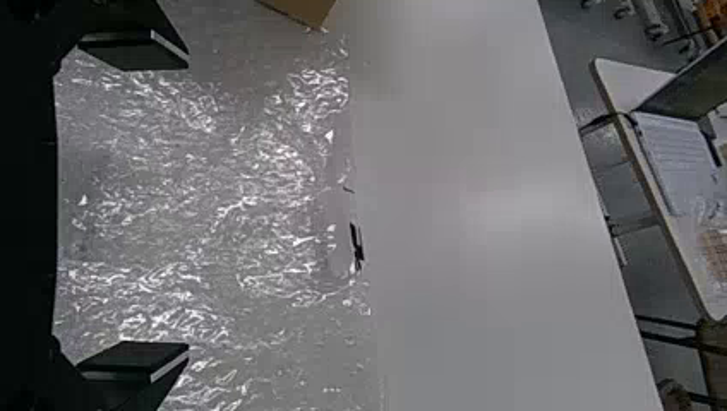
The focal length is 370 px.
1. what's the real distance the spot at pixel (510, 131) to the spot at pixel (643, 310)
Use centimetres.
Roughly 217.8 centimetres.
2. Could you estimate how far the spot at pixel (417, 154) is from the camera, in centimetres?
It's about 29.2 centimetres away.
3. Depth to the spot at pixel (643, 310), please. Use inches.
Its depth is about 77.7 inches.
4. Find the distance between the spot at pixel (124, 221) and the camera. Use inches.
Its depth is about 6.7 inches.
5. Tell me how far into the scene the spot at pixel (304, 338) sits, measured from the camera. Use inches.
Depth: 7.7 inches.
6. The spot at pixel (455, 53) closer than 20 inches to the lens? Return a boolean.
true
